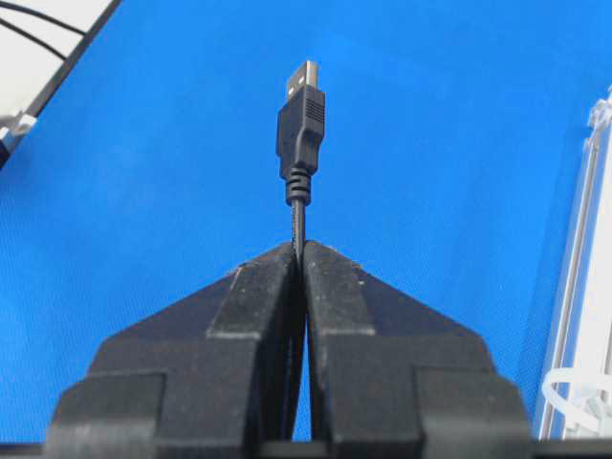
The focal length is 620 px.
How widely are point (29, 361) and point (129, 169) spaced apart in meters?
0.095

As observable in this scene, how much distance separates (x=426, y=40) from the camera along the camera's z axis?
0.337 meters

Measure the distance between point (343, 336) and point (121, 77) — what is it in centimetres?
25.3

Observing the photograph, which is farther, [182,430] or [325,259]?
[325,259]

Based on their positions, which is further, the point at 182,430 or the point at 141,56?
the point at 141,56

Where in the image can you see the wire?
(297, 208)

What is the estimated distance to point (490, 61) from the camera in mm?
333

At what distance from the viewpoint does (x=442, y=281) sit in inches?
10.68

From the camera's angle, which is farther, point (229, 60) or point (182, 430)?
point (229, 60)

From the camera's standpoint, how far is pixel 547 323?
0.873 feet

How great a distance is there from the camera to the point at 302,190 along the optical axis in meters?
0.147

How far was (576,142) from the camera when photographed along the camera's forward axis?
313 mm

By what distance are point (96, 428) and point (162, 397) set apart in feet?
0.040

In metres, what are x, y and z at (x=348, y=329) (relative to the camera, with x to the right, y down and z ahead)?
(0.007, 0.014, 0.096)

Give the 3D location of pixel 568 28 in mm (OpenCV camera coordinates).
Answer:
(151, -119, 352)

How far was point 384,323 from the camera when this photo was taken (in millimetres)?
98

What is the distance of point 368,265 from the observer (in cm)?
27.2

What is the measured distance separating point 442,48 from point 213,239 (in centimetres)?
16.6
